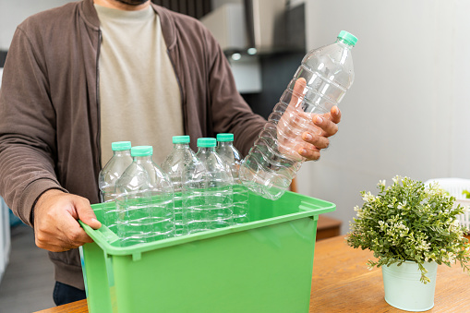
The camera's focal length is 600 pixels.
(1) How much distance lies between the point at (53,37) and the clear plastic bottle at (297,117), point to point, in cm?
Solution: 51.1 cm
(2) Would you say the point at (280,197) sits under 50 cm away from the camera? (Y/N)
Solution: N
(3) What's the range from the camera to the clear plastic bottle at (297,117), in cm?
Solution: 103.1 cm
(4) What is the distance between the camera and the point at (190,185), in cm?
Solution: 94.4 cm
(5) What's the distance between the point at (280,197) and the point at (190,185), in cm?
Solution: 15.0 cm
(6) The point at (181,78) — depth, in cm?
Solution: 126.2 cm
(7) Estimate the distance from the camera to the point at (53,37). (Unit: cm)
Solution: 116.9 cm
